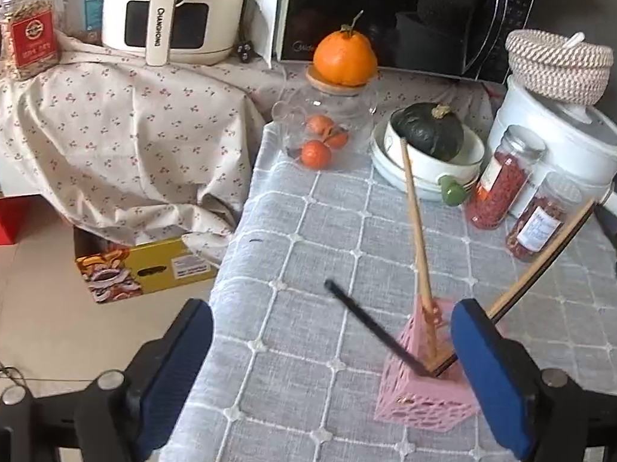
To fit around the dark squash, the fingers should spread 10.3 cm.
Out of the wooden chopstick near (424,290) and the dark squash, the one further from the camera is the dark squash.
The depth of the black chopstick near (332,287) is 37.3 cm.
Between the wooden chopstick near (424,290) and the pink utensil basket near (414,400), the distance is 8.4 cm.
